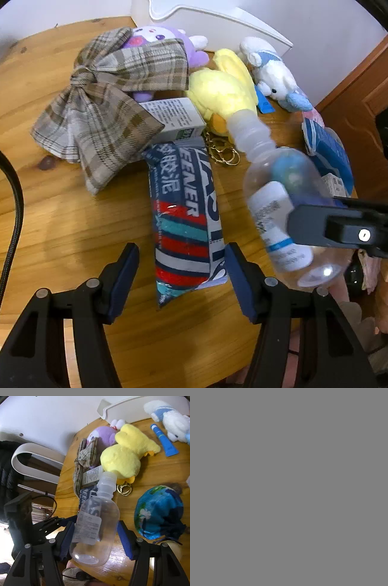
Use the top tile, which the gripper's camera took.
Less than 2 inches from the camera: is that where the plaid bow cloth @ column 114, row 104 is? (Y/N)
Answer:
N.
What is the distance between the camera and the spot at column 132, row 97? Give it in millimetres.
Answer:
126
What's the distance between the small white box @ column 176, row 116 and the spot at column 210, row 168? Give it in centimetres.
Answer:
4.8
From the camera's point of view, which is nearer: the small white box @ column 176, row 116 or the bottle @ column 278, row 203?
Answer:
bottle
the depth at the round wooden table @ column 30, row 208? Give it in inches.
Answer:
4.0
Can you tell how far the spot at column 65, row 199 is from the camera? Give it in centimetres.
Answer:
11.6
